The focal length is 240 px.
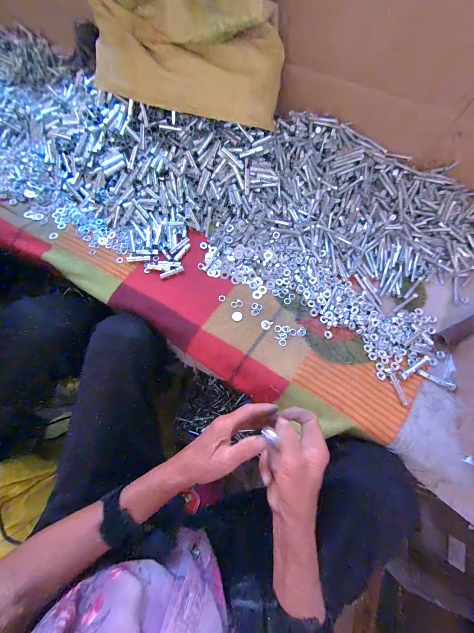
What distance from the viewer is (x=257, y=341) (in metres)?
0.408

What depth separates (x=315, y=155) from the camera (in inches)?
18.79

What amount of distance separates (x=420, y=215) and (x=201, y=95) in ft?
1.517

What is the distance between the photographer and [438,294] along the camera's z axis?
17.11 inches

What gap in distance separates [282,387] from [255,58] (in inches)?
21.00

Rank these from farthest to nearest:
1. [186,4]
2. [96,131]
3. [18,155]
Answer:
[18,155]
[96,131]
[186,4]

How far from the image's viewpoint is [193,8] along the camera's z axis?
0.364 metres

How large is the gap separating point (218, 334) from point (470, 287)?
46.5 cm

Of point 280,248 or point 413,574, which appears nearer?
point 280,248

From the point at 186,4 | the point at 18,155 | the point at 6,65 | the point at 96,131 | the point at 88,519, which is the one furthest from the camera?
the point at 6,65

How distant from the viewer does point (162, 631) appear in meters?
0.227

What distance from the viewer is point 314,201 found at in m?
0.446

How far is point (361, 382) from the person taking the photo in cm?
38.7

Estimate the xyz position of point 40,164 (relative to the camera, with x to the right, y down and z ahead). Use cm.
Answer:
(-41.4, -31.9, 51.1)

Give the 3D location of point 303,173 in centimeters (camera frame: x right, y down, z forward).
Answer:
(12.9, -27.9, 47.4)

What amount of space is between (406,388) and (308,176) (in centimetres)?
41.2

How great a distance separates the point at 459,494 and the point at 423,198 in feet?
1.637

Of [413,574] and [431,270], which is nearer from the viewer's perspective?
[431,270]

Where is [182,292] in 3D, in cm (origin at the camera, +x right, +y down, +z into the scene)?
(-9.9, -4.3, 44.6)

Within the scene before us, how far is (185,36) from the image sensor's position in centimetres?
38.6

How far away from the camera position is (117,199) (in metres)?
0.474

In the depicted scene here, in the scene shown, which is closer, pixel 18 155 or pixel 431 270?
pixel 431 270

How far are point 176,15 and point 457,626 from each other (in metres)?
1.180
